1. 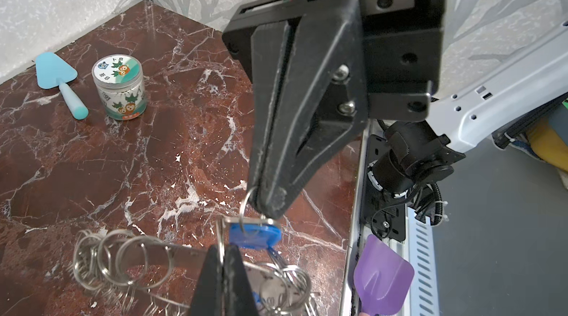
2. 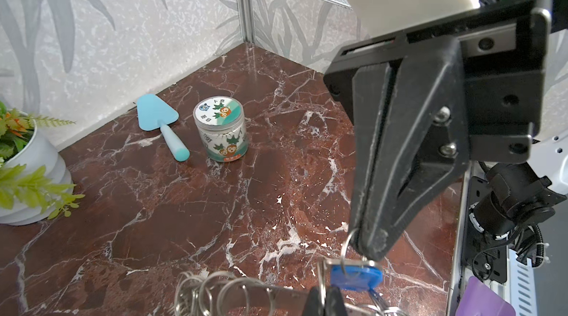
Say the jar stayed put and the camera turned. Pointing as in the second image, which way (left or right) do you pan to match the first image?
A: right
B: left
A
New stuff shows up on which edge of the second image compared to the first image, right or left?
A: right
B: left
B
